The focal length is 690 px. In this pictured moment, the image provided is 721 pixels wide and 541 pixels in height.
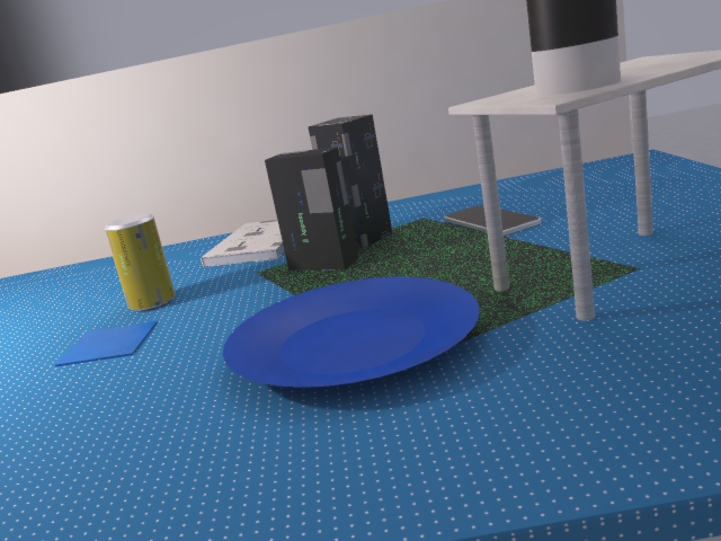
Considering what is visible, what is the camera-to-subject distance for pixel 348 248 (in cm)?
94.4

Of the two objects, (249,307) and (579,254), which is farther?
(249,307)

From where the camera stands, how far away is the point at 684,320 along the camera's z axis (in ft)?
2.07

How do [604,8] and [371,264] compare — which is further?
[371,264]

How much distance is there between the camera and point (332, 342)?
2.316ft

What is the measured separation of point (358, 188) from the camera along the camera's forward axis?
998 millimetres

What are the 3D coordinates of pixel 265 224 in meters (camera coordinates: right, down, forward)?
(-0.167, -0.080, 1.206)

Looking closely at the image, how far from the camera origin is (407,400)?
57.8cm

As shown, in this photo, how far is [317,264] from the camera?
95.3 cm

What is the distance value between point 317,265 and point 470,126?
1.829ft

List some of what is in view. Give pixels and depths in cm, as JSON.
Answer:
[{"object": "plate", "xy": [350, 331], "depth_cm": 72.3}, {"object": "box", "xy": [312, 210], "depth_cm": 92.4}, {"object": "can", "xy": [140, 262], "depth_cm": 89.5}, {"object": "book", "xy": [248, 245], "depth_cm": 109.4}]

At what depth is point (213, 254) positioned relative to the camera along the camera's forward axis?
3.543 ft

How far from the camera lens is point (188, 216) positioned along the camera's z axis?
1367 mm

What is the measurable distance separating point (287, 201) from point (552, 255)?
34.8cm

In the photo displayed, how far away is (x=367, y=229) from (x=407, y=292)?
0.26 meters

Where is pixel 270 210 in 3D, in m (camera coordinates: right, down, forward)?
(-0.179, -0.120, 1.376)

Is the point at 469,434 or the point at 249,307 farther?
the point at 249,307

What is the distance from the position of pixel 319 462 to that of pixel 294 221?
19.03 inches
